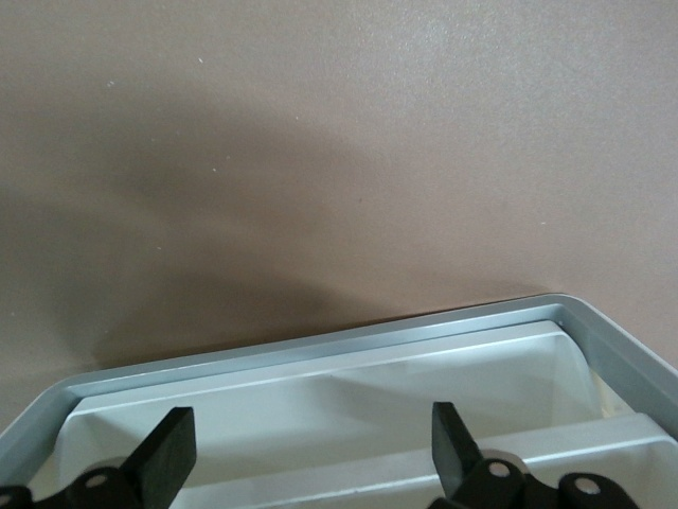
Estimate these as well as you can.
Query: depth from camera for point [628, 299]
Result: 21.9 cm.
Query: I want to know how far point [88, 356] is from the camera.
Result: The depth is 22.6 cm.
Query: Please report the distance between the lens and point [636, 169].
Result: 19.1 cm or so.
Query: How far off is point [88, 356] from point [464, 91]?
Result: That's roughly 23.7 cm.
Query: Estimate the camera's range to point [413, 188].
Result: The depth is 19.2 cm.
Query: Please give distance of point [245, 282] from point [636, 169].
Result: About 19.6 cm.
Query: For this image, determine the depth of point [464, 91].
Result: 17.6 cm.
Query: Estimate how far from the lens point [324, 462] is.
Result: Depth: 22.0 cm.
